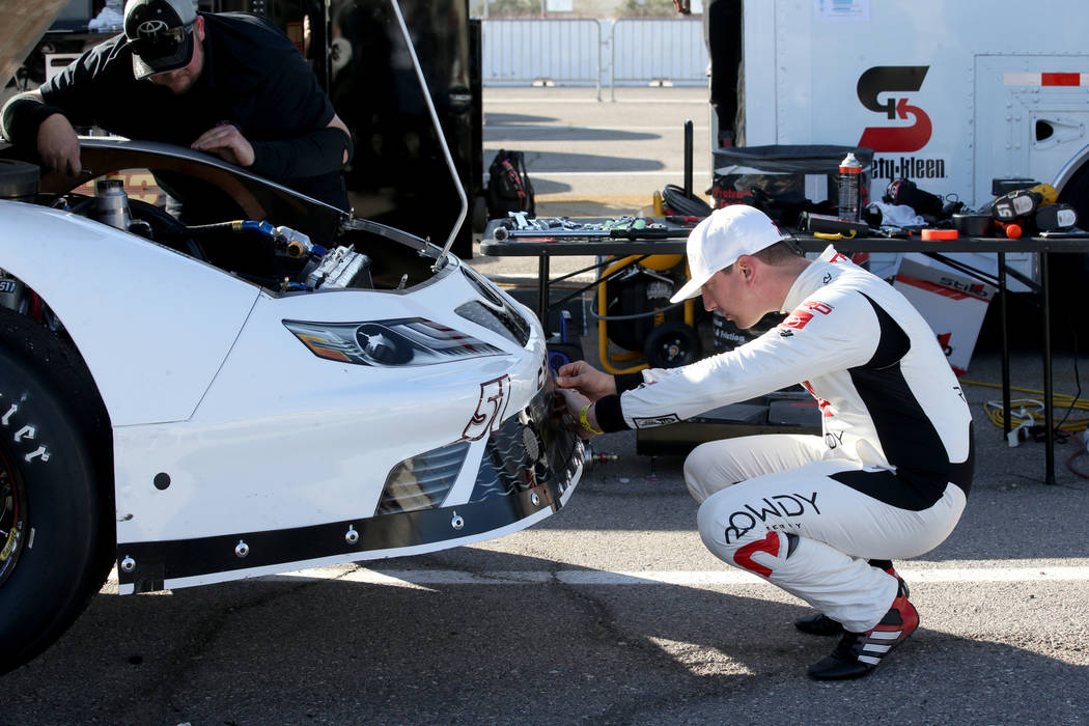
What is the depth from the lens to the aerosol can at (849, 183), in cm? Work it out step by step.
Edge pixels: (850, 152), (849, 221)
Actual size across the view ≈ 30.5 cm
Size in pixels = √((850 - 849)² + (221 - 152)²) = 69 px
Focal length ≈ 1190 px
Distance = focal length · actual size / size in pixels = 1190 · 30.5 / 69 = 526.0 cm
